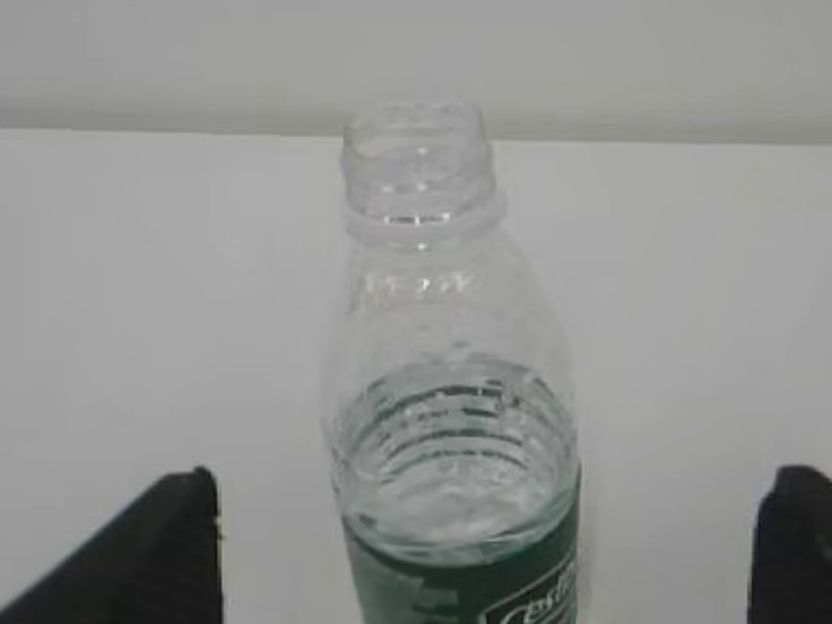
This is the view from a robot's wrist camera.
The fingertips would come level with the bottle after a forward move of 107 mm.
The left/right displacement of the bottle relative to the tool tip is 5 mm to the left.
